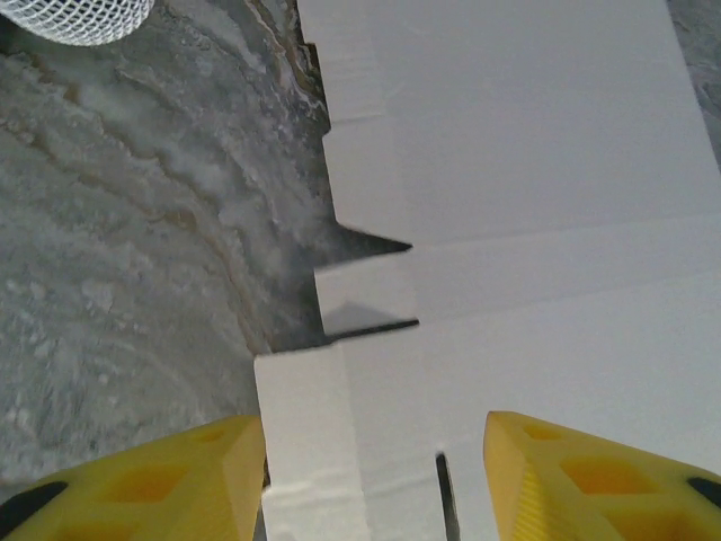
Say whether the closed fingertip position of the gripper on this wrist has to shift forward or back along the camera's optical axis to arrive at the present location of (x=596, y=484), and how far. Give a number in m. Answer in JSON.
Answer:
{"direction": "back", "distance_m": 0.023}

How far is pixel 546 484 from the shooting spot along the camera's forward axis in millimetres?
62

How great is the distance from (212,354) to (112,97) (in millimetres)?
91

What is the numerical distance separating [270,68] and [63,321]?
4.45 inches

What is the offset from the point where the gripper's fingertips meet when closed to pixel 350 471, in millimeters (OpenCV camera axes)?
(-6, 31, 53)

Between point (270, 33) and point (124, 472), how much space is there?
0.522 feet

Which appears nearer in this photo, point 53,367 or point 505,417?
point 505,417

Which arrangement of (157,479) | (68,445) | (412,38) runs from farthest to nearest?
(412,38)
(68,445)
(157,479)

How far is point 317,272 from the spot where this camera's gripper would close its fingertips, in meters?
0.072

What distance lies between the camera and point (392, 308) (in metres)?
0.160

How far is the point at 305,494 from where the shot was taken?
0.143 metres

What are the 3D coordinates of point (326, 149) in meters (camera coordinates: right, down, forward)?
(-0.015, -0.046, 0.166)

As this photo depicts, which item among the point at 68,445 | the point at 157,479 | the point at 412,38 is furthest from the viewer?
the point at 412,38

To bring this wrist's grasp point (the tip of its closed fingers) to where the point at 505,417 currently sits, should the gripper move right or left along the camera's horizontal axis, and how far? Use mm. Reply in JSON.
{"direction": "right", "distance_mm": 25}

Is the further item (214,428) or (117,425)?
(117,425)

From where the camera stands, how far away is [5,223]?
0.419 feet

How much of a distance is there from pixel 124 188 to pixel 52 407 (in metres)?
0.069

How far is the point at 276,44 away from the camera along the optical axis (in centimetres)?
16.9

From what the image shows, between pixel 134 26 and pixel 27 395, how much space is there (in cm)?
11.3

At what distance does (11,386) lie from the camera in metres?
0.124

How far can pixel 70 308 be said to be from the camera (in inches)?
5.18

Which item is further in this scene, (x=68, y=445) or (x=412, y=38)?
(x=412, y=38)

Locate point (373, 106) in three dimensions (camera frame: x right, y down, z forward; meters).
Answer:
(0.003, -0.067, 0.181)

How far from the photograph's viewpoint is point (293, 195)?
16.4 cm

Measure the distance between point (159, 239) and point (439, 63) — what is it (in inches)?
5.62

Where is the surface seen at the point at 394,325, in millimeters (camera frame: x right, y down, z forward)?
(11, 20, 162)

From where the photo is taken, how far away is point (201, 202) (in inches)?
5.93
